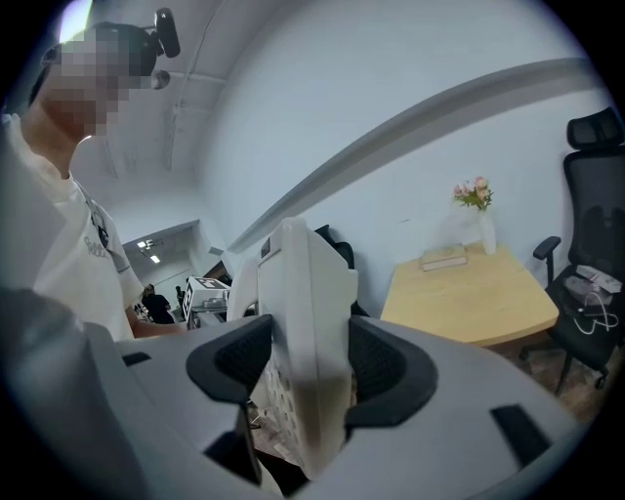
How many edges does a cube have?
12 edges
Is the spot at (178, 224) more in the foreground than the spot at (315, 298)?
no
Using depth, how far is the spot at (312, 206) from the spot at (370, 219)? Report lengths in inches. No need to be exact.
around 19 inches
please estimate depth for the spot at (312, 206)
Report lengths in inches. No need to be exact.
around 46 inches
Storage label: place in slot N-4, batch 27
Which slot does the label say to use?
slot N-4
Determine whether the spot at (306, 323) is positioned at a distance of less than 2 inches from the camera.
no
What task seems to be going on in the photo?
Someone seems to be using the gripper to pick up or move an object.
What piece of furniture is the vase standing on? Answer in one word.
Table
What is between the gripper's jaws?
a white plastic object
